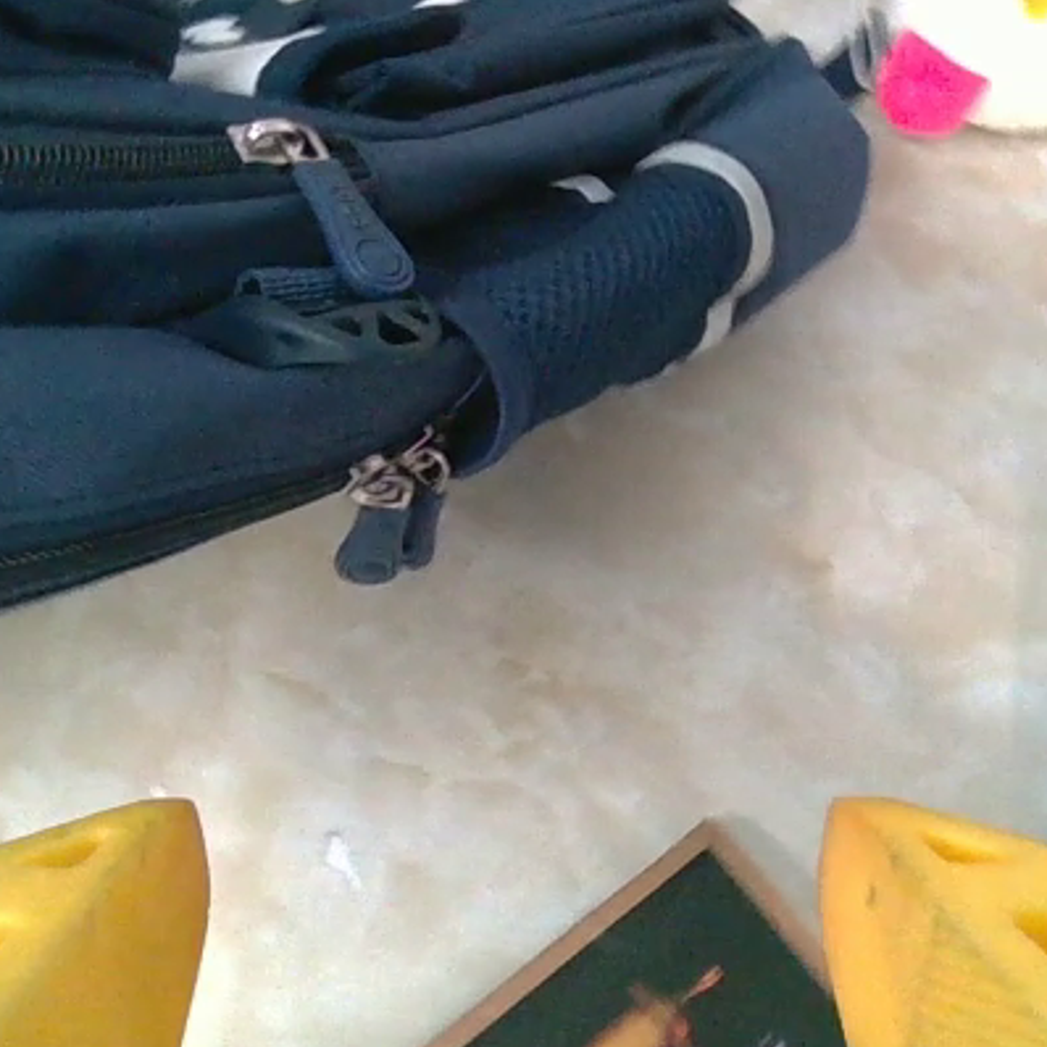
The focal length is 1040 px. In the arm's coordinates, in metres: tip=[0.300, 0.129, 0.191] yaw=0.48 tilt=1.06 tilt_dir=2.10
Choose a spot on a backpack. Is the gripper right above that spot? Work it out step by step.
Backpack: pixel (135, 227)
Spot straight below the gripper: (570, 1039)
Error right in the picture ≈ -0.061 m
Error up in the picture ≈ 0.102 m
Picture right, in the arm's axes = (cos(yaw), sin(yaw)) = (cos(0.48), sin(0.48)) = (0.887, 0.462)
Picture up, in the arm's axes = (-sin(yaw), cos(yaw)) = (-0.462, 0.887)
Move = error right × picture right + error up × picture up = -0.061 × (0.887, 0.462) + 0.102 × (-0.462, 0.887) = (-0.101, 0.062) m
Goal = tip + move = (0.300, 0.129) + (-0.101, 0.062) = (0.199, 0.191) m
Length of the move = √((-0.101)² + 0.062²) = 0.119 m
Lined up (within 0.02 m)? 0.119 ≥ 0.02, so no
